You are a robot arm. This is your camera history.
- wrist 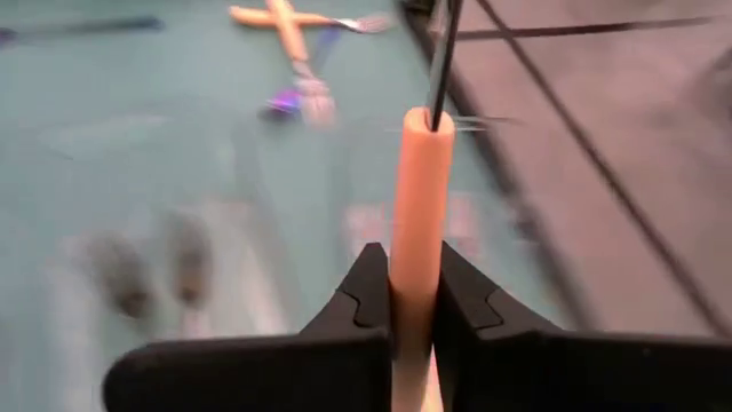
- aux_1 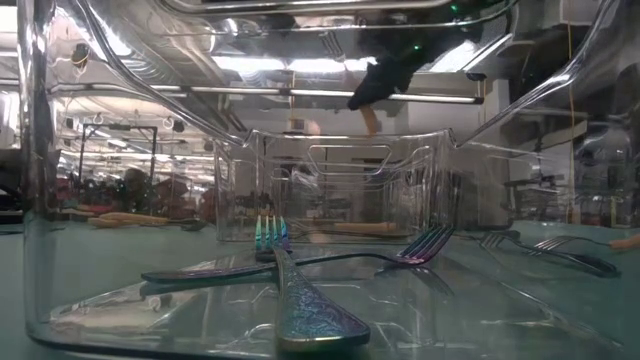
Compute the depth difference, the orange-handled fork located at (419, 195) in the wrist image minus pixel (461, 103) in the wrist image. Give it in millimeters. -370 mm
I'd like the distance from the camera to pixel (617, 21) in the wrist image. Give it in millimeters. 2265 mm
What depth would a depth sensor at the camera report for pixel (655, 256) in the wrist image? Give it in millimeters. 1379 mm
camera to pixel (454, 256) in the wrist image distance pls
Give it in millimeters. 94 mm
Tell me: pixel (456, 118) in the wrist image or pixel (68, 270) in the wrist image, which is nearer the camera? Pixel (68, 270) in the wrist image
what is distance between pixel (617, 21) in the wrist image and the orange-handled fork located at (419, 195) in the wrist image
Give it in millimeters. 2880 mm
